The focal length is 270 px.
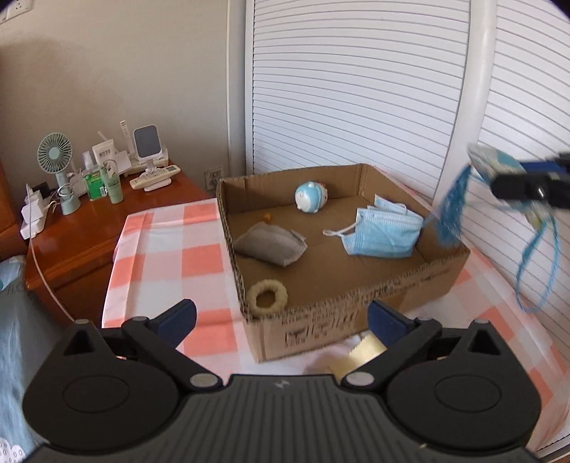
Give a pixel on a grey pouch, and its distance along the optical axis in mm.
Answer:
(271, 246), 316 mm

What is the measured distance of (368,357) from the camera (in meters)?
0.23

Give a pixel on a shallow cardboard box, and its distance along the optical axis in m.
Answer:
(356, 296), 0.206 m

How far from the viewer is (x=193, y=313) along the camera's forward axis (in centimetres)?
13.1

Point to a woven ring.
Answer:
[267, 297]

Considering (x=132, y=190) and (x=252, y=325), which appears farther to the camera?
(x=132, y=190)

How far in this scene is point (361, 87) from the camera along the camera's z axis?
1.772 feet

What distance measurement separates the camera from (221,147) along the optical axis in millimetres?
986

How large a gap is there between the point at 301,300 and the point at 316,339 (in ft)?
0.18

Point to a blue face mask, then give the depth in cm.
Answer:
(383, 233), 32.0 cm

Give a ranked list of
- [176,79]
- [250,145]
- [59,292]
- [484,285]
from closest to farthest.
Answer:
[484,285], [59,292], [176,79], [250,145]

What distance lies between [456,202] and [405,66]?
414 millimetres

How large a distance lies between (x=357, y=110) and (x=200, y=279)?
20.86 inches

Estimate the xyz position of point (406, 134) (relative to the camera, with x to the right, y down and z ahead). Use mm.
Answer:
(270, -229, 506)

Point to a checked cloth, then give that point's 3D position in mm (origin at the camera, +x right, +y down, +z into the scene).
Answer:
(167,249), at (-164, 15, 355)

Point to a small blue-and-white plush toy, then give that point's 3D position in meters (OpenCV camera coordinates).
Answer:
[311, 197], at (0.041, -0.062, 0.385)

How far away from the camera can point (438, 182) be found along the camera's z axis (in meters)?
0.46

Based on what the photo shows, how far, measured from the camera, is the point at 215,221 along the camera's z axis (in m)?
0.41

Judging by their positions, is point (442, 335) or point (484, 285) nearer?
point (442, 335)

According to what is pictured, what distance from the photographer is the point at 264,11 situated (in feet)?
2.05

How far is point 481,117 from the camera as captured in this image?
32.9 centimetres

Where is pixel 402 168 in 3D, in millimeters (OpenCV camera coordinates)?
(273, -161, 553)

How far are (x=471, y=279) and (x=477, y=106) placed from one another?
0.971 feet
